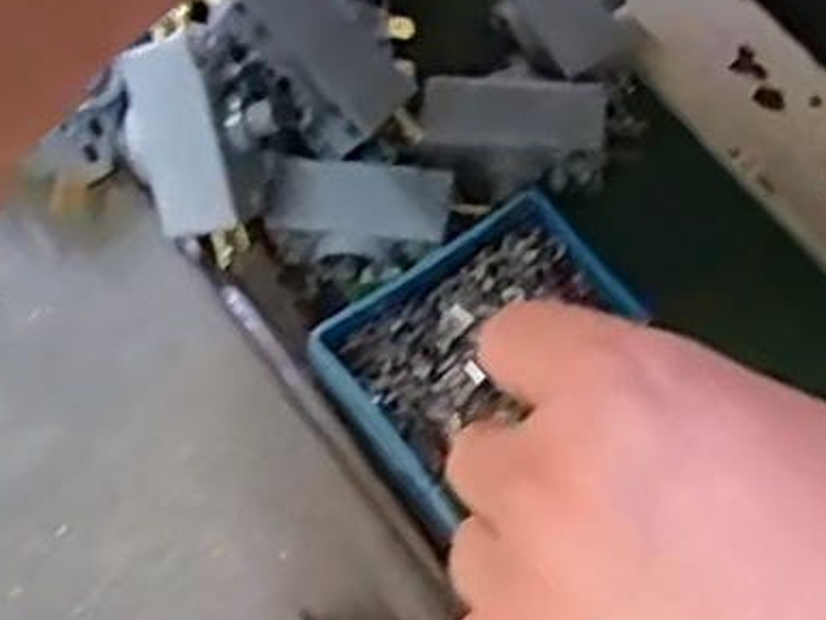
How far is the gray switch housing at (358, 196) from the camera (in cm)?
34.0
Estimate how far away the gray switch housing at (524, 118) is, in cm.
34.5
